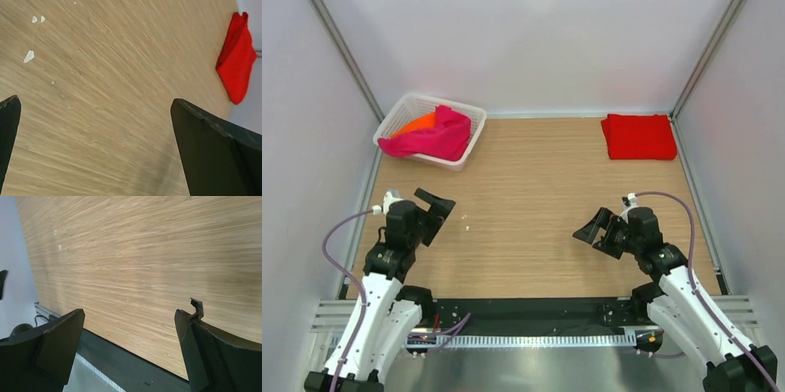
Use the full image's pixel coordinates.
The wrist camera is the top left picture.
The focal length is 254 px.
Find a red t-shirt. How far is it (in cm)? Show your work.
Position in the image: (236, 61)
Edge pixels: (227, 93), (248, 16)
Span in pixels = √((248 - 227)² + (93 - 16)²) = 80 px
Real span ≈ 23.6 cm
Distance = focal length × real span / span in pixels = 254 × 23.6 / 80 = 74.9 cm
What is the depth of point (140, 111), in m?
0.455
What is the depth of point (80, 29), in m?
0.326
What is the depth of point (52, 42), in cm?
29.8
